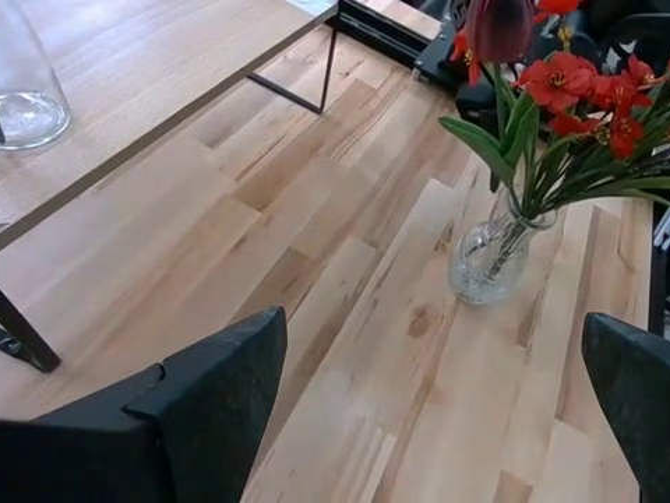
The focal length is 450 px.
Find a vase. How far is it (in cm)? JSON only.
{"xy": [489, 257], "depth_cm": 44.2}
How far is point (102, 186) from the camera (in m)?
0.44
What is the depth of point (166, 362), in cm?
7.4
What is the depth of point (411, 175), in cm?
57.7
